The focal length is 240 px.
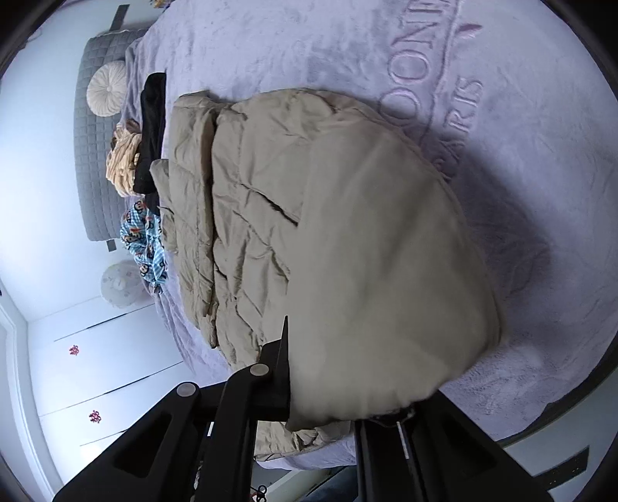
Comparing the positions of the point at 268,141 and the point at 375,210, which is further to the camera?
the point at 268,141

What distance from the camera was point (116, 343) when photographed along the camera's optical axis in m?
1.64

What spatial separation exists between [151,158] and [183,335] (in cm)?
71.3

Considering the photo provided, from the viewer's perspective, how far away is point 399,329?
6.5cm

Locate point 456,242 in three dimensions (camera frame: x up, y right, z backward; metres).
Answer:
(0.008, 0.054, -0.071)

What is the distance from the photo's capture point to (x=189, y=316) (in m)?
0.56

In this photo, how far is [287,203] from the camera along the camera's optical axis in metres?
0.16

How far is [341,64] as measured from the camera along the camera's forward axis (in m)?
0.12

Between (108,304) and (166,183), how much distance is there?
2334 millimetres

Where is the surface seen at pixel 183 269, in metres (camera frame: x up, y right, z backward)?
(-0.012, -0.251, -0.461)

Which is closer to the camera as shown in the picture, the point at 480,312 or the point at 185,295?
the point at 480,312

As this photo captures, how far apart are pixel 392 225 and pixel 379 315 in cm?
2.9

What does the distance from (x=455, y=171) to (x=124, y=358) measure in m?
2.42

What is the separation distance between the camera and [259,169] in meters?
0.18

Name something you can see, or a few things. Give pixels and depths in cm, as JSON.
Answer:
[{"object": "jacket", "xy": [269, 192], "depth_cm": 17.5}]

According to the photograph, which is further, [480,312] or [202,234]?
[202,234]

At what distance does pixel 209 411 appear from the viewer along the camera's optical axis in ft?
0.21

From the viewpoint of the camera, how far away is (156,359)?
1722 millimetres
